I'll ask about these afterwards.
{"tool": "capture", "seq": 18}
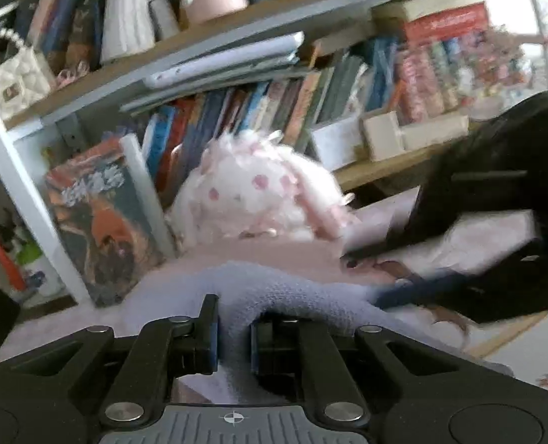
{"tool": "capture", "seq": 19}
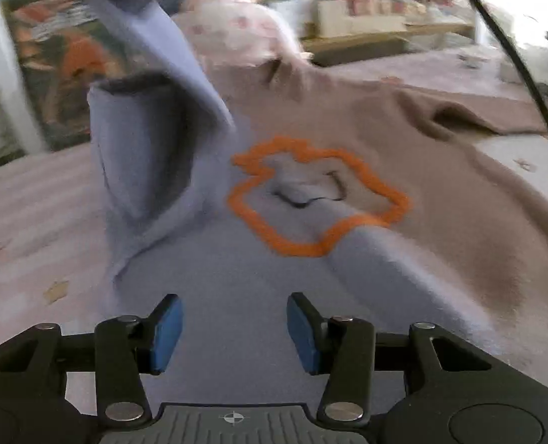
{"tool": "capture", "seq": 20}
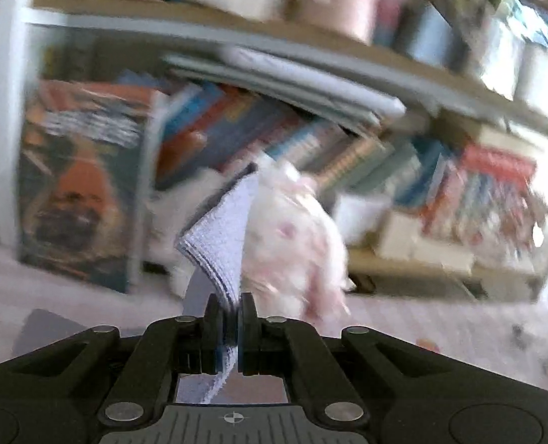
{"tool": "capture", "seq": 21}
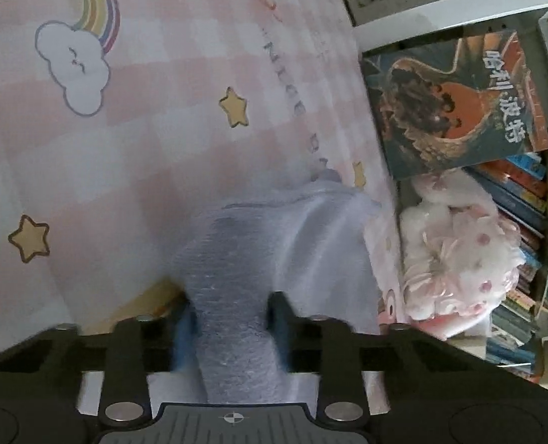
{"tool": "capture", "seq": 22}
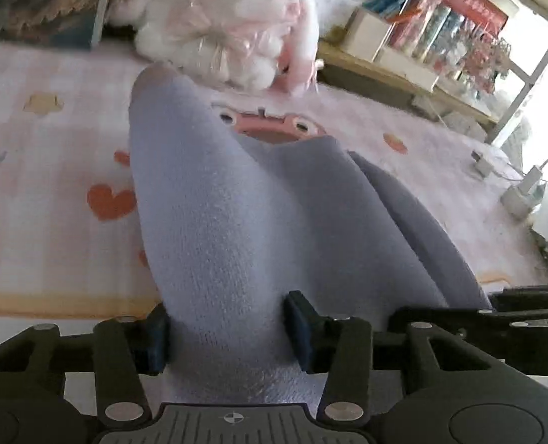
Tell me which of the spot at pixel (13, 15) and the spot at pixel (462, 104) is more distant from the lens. The spot at pixel (462, 104) lies farther out.
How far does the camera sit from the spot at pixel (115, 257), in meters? 0.205 m or so.
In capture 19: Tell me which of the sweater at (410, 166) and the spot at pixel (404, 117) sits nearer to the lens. the sweater at (410, 166)
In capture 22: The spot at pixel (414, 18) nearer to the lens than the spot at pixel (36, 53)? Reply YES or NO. NO.
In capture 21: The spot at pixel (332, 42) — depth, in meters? The spot at pixel (332, 42) sits about 0.379 m away.
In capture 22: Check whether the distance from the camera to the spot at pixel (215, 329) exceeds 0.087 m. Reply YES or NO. YES.
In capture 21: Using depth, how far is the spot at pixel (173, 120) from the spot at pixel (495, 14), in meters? approx 0.444 m
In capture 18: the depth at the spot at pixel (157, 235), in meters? Looks like 0.498 m.
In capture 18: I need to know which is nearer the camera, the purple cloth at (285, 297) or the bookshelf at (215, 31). I'd say the purple cloth.
